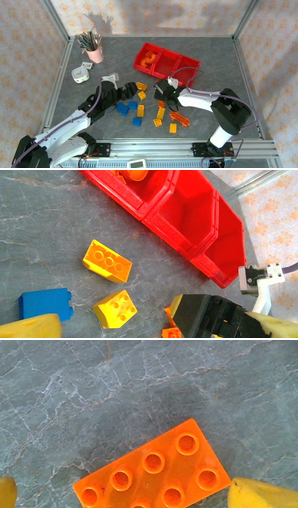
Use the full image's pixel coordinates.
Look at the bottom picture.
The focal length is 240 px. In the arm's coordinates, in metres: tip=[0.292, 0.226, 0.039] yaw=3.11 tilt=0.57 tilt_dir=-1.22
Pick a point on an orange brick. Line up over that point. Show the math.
Orange brick: at (152, 478)
Where the gripper would land: (128, 483)
Offset right in the picture ≈ 0.010 m
Offset up in the picture ≈ 0.002 m
Picture right, in the arm's axes = (cos(yaw), sin(yaw)) = (cos(3.11), sin(3.11)) = (-1.000, 0.032)
Picture up, in the arm's axes = (-sin(yaw), cos(yaw)) = (-0.032, -1.000)
Move = offset right × picture right + offset up × picture up = 0.010 × (-1.000, 0.032) + 0.002 × (-0.032, -1.000) = (-0.010, -0.002) m
Goal = tip + move = (0.292, 0.226) + (-0.010, -0.002) = (0.282, 0.224) m
Distance to move = √((-0.010)² + (-0.002)²) = 0.010 m
Lined up before moving (within 0.02 m)? 0.010 < 0.02, so yes
